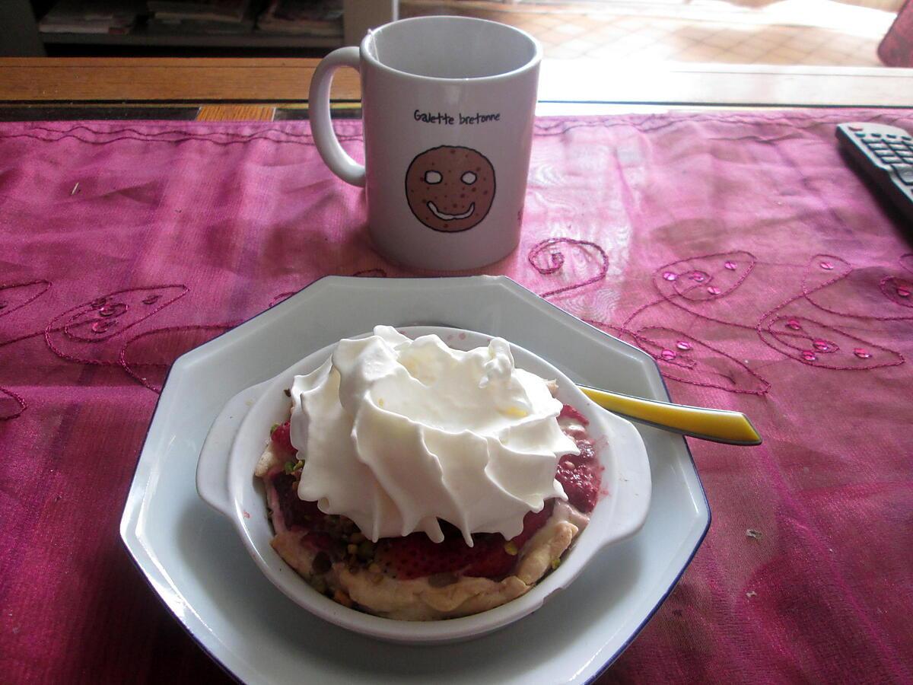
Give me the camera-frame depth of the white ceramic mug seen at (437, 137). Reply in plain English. Seen from the camera, the white ceramic mug seen at (437, 137) lies at a depth of 0.437 m.
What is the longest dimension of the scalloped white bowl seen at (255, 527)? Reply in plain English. The real-world length of the scalloped white bowl seen at (255, 527) comes to approximately 0.167 m.
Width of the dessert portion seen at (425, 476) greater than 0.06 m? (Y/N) Y.
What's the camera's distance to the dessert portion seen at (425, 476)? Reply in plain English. The depth of the dessert portion seen at (425, 476) is 0.324 m.
